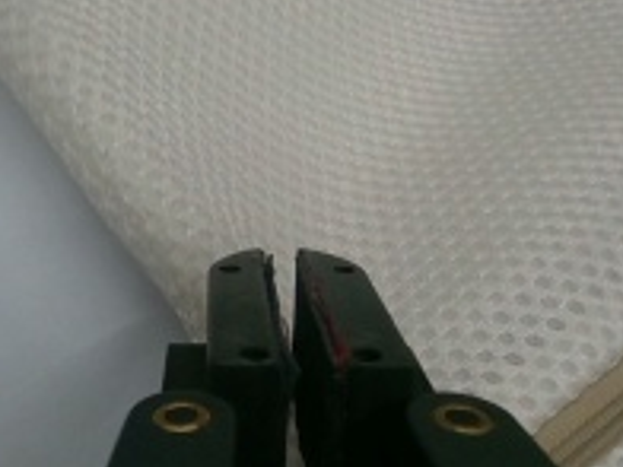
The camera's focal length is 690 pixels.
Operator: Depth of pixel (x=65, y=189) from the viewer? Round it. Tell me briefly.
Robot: Looking through the camera, pixel (x=65, y=189) is about 12 cm away.
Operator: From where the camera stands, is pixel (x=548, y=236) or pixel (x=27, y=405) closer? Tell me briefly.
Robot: Of pixel (x=548, y=236) and pixel (x=27, y=405), the shallower in depth is pixel (x=27, y=405).
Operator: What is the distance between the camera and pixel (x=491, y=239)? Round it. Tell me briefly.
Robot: The z-distance from the camera to pixel (x=491, y=239) is 13 cm.
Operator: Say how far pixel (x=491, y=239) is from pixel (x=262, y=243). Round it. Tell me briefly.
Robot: Pixel (x=491, y=239) and pixel (x=262, y=243) are 4 cm apart.
